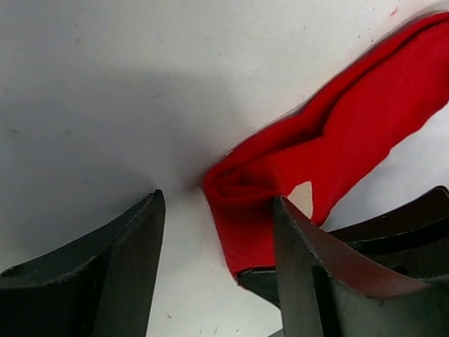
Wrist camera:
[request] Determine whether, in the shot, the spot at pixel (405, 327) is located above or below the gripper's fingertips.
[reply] below
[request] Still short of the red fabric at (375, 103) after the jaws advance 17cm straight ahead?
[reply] no
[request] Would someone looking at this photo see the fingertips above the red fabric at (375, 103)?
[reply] no
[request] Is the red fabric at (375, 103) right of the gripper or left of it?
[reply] right
